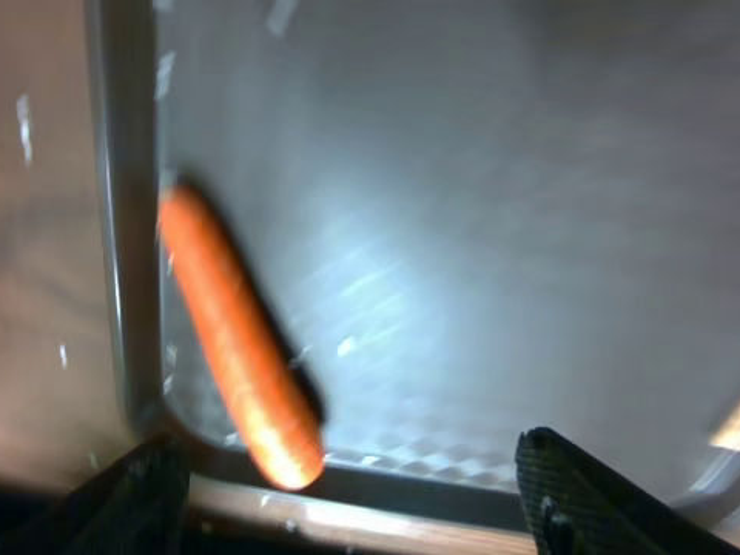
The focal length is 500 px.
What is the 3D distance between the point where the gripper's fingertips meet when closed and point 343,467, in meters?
0.17

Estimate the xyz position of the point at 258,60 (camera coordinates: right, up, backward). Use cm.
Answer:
(-3.5, 6.8, -15.6)

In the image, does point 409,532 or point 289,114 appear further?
point 409,532

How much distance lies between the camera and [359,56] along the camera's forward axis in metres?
0.15

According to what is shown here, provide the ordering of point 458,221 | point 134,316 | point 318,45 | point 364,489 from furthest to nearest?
point 364,489
point 134,316
point 458,221
point 318,45

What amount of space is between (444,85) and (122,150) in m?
0.11

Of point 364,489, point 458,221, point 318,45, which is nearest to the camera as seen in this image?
point 318,45

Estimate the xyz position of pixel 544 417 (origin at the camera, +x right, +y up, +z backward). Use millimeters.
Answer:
(79, -63, -228)

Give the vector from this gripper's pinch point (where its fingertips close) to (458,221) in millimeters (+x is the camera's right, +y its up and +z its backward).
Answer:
(36, 54, -87)

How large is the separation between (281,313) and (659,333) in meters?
0.15

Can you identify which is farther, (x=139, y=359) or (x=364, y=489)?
(x=364, y=489)

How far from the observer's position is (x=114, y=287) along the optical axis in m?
0.20

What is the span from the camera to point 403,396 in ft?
0.74

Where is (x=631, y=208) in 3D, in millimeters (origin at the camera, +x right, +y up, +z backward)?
(91, 24, -177)

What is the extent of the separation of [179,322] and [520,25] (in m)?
0.17

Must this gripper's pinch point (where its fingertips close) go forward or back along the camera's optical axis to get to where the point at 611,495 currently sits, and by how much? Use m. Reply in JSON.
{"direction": "back", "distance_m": 0.026}

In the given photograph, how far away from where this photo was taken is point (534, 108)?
0.16m

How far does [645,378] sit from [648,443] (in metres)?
0.04

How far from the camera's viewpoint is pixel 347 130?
6.55 inches

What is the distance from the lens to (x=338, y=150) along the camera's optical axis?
170 mm

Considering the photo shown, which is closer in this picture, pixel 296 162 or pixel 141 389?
pixel 296 162

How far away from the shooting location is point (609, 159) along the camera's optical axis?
0.17m

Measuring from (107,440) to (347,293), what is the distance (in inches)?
6.14

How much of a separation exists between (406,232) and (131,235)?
0.10m

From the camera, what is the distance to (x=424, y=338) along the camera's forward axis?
0.684ft

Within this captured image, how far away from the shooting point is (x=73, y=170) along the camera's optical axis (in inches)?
6.99

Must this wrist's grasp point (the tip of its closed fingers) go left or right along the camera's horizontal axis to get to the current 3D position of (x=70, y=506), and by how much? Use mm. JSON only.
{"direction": "left", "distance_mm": 35}
